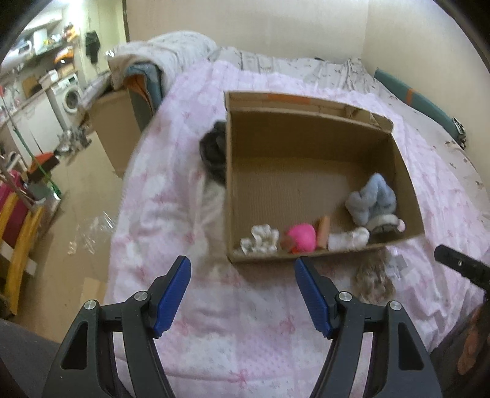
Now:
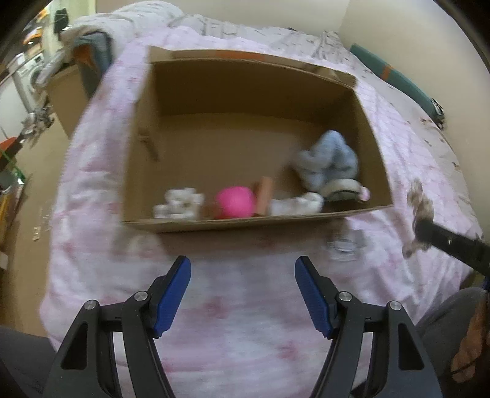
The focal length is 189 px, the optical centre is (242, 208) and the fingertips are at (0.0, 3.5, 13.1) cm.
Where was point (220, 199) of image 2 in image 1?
[290, 235]
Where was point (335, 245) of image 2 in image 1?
[381, 271]
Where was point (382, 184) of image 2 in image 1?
[415, 217]
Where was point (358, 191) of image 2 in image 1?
[396, 224]
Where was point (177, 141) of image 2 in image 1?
[247, 182]
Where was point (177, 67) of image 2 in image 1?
[250, 117]
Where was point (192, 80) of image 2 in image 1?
[262, 130]
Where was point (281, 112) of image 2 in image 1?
[332, 156]
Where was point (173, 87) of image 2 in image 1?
[244, 134]
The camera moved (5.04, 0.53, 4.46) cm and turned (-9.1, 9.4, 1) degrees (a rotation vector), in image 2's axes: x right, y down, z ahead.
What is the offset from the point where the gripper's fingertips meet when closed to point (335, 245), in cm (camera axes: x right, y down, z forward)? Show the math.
Same point in image 1: (381, 271)
Lens distortion: too large to triangulate
Depth: about 21.9 cm
Right of the camera: about 12.0 cm
Down from the camera: about 4.8 cm
From the fingertips = (right, down, depth) - fingertips = (12.0, 4.8, 21.9) - (0.0, 3.5, 13.1) = (12.0, 1.3, 8.8) cm
Would the fingertips close on that exact spot? no
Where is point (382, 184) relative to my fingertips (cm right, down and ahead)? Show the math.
Same point in image 1: (415, 217)
Lens distortion: too large to triangulate
Depth: about 19.0 cm
Right of the camera: about 17.8 cm
Down from the camera: about -3.0 cm
From the fingertips = (right, down, depth) - fingertips = (17.8, -3.0, 19.0) - (0.0, 3.5, 13.1) = (17.8, -6.5, 5.9) cm
Would the fingertips close on that exact spot? no
